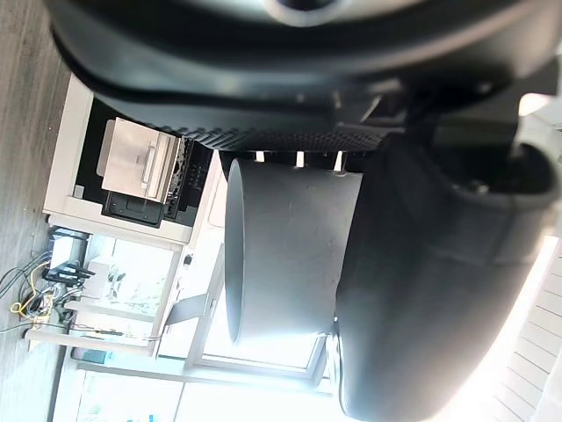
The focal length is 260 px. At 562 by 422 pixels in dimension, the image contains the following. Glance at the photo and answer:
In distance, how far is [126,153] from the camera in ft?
3.518

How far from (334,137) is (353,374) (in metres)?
0.061

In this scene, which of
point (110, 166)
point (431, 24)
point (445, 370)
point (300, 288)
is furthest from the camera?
point (110, 166)

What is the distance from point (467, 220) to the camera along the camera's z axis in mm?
40

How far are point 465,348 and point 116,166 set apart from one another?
1301mm

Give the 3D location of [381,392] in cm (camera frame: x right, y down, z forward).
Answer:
(2.1, 4.1, 6.3)

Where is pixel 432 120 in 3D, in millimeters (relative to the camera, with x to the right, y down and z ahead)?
(23, -17, 42)

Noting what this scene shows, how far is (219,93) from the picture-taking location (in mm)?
46

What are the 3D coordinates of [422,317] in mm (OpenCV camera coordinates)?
(25, 18, 51)

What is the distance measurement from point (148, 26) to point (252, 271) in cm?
6.4

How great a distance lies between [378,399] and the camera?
0.065m

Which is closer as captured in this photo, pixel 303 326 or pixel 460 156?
pixel 460 156

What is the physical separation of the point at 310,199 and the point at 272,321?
43mm

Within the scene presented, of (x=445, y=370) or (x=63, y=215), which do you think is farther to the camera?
(x=63, y=215)

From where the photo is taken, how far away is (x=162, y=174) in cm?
112.3

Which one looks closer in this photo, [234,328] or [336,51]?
[336,51]

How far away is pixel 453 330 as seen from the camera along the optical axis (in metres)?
0.052

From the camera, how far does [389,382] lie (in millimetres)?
61

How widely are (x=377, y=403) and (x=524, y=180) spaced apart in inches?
2.33

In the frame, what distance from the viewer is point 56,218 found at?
139.8 cm

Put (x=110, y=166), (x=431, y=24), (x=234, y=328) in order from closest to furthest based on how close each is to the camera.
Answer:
1. (x=431, y=24)
2. (x=234, y=328)
3. (x=110, y=166)

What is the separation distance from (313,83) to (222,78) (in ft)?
0.049

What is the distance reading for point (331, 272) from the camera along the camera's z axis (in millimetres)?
87
